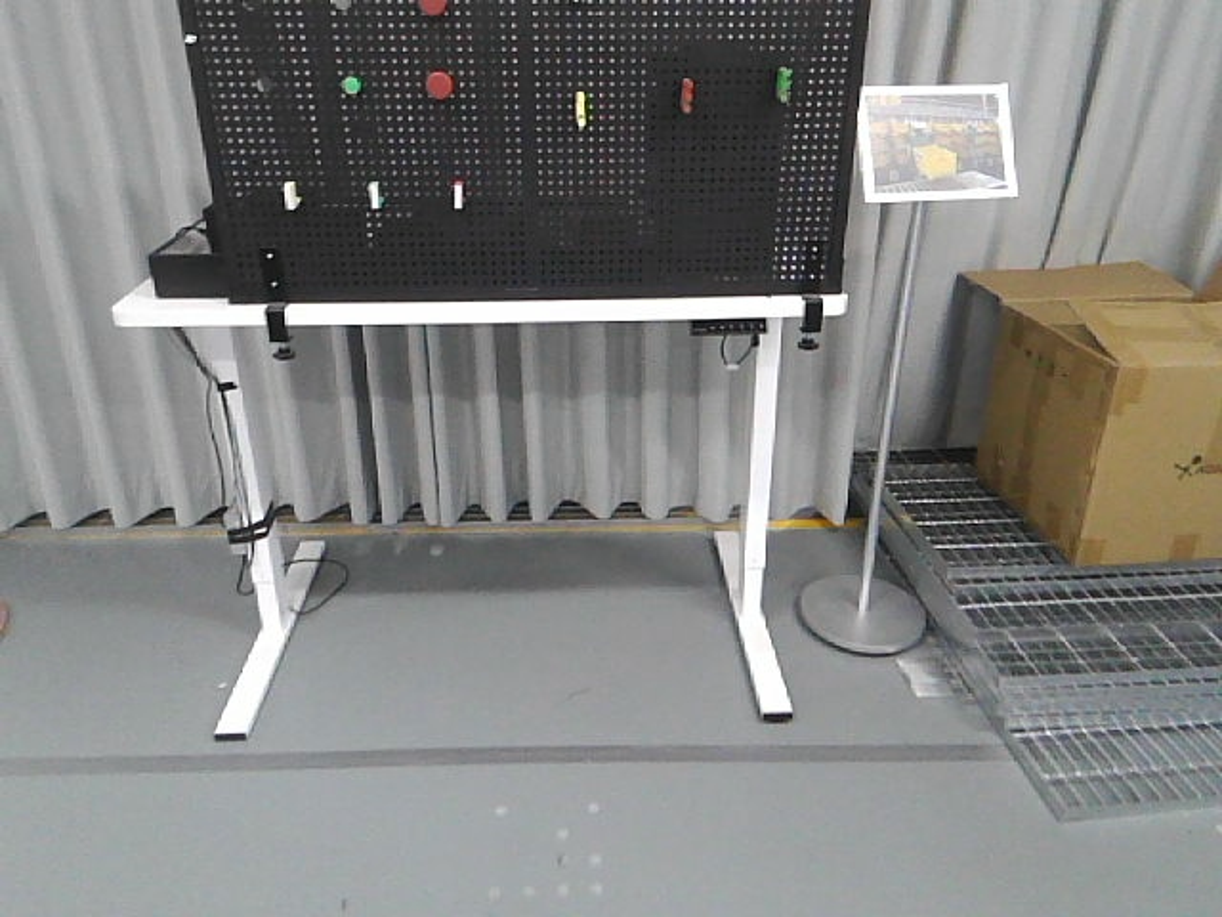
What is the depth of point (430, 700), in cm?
194.4
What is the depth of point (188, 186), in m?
2.164
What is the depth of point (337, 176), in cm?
144.7
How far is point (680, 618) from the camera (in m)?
2.193
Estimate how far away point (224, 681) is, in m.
1.987
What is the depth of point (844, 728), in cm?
185.6
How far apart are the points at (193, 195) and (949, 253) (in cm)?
182.3
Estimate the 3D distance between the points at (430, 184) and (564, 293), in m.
0.268
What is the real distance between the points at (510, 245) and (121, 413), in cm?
142.5
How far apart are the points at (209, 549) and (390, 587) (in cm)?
57.9
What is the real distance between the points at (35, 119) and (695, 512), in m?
1.788
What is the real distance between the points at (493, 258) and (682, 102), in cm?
37.5
